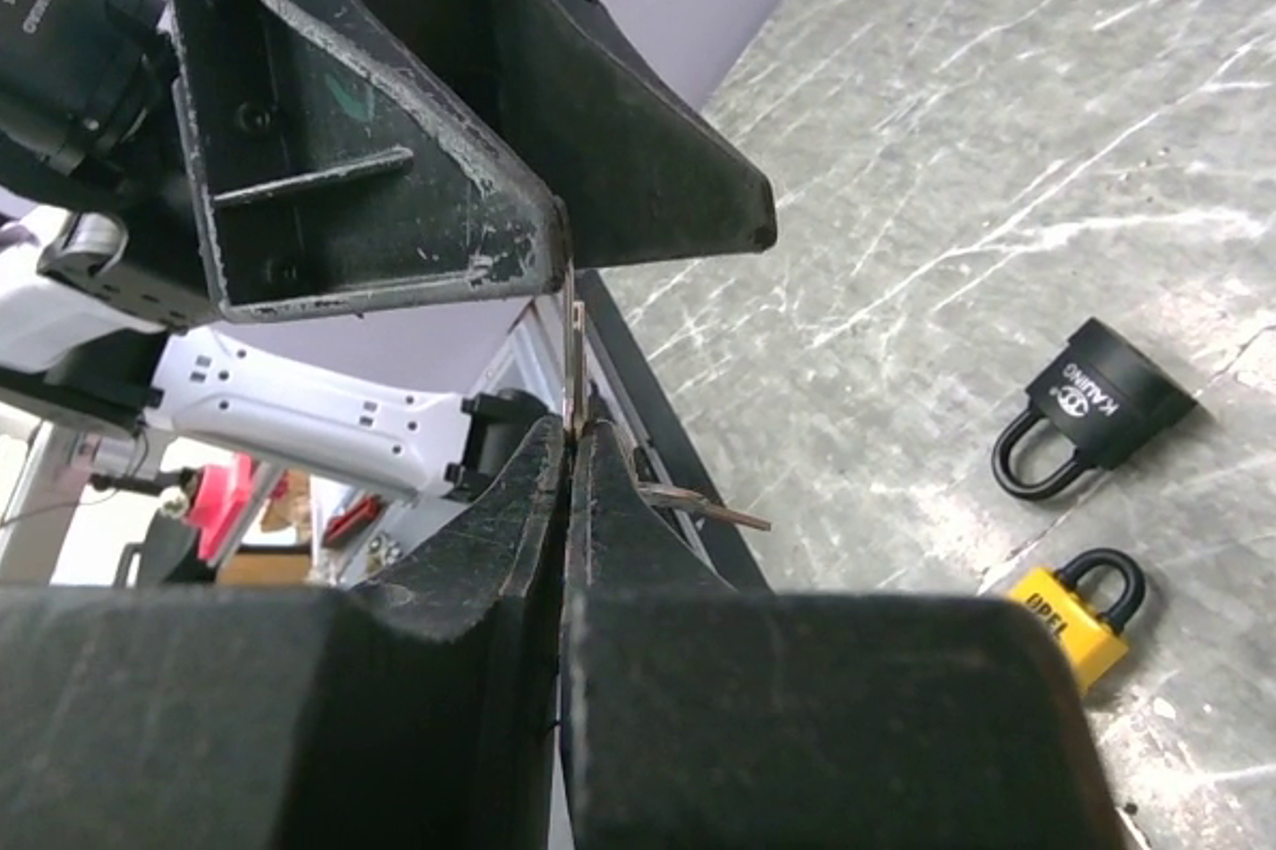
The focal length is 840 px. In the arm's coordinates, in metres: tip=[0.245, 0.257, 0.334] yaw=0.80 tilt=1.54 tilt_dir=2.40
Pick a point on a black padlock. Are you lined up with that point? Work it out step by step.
Black padlock: pixel (1101, 395)
Going straight down, the gripper lands at: (1259, 717)
Offset right in the picture: about 0.001 m
Offset up in the picture: about 0.131 m
Picture right, in the arm's axes = (cos(yaw), sin(yaw)) = (cos(0.80), sin(0.80)) = (0.697, 0.717)
Picture up, in the arm's axes = (-sin(yaw), cos(yaw)) = (-0.717, 0.697)
Move = offset right * picture right + offset up * picture up = 0.001 * (0.697, 0.717) + 0.131 * (-0.717, 0.697) = (-0.093, 0.092) m
Target = tip + move = (0.245, 0.257) + (-0.093, 0.092) = (0.152, 0.349) m
Distance to move = sqrt((-0.093)^2 + 0.092^2) = 0.131 m
Lined up (within 0.02 m)? 0.131 >= 0.02, so no
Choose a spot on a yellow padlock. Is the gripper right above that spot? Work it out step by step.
Yellow padlock: pixel (1088, 634)
Going straight down, the gripper lands at: (1259, 717)
Offset right in the picture: about -0.039 m
Offset up in the picture: about 0.035 m
Picture right, in the arm's axes = (cos(yaw), sin(yaw)) = (cos(0.80), sin(0.80)) = (0.697, 0.717)
Picture up, in the arm's axes = (-sin(yaw), cos(yaw)) = (-0.717, 0.697)
Move = offset right * picture right + offset up * picture up = -0.039 * (0.697, 0.717) + 0.035 * (-0.717, 0.697) = (-0.052, -0.004) m
Target = tip + move = (0.245, 0.257) + (-0.052, -0.004) = (0.193, 0.253) m
Distance to move = sqrt((-0.052)^2 + (-0.004)^2) = 0.052 m
Lined up (within 0.02 m)? 0.052 >= 0.02, so no
